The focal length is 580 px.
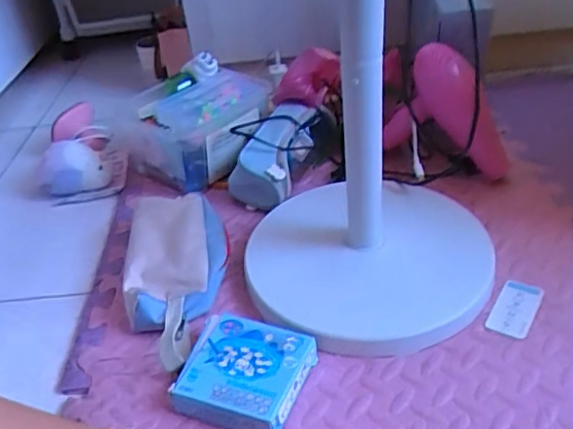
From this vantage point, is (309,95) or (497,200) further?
(309,95)

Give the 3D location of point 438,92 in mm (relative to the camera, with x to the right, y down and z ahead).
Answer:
(207, -167, 790)

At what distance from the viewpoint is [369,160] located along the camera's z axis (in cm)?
61.2

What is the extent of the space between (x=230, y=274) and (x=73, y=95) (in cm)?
83.2

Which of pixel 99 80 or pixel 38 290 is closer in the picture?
pixel 38 290

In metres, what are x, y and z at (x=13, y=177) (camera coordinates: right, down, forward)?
(-0.464, -0.062, 0.985)

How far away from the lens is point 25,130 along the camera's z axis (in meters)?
1.195

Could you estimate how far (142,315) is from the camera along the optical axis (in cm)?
61.6

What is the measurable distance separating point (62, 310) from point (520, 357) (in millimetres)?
524

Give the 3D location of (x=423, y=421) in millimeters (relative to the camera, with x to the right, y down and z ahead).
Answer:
(121, 184, 515)

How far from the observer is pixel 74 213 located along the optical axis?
35.54 inches

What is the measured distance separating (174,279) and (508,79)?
2.602ft

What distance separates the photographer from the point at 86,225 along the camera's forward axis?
34.06 inches

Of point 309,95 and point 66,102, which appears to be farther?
point 66,102

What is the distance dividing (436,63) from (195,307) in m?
0.438

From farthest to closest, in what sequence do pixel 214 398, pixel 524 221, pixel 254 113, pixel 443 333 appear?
pixel 254 113 > pixel 524 221 > pixel 443 333 > pixel 214 398

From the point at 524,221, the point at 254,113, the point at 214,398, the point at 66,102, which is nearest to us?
the point at 214,398

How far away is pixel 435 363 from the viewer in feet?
1.855

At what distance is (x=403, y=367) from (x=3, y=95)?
1040 millimetres

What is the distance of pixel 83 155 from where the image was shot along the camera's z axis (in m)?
0.936

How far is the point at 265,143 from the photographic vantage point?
813 millimetres

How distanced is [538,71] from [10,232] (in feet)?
3.240

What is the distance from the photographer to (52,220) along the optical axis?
0.896m
